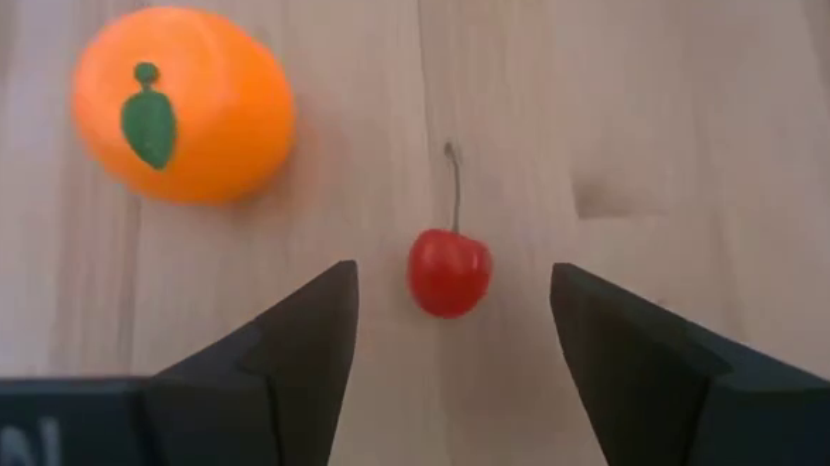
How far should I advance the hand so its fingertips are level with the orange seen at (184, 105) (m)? 0.013 m ahead.
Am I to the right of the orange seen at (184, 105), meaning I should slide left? Yes
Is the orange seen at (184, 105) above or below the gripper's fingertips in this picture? The orange seen at (184, 105) appears above the gripper's fingertips in the picture.
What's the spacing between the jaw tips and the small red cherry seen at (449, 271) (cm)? Around 1.7 cm, I'd say.
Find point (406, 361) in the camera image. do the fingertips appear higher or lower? The fingertips are higher in the camera image.
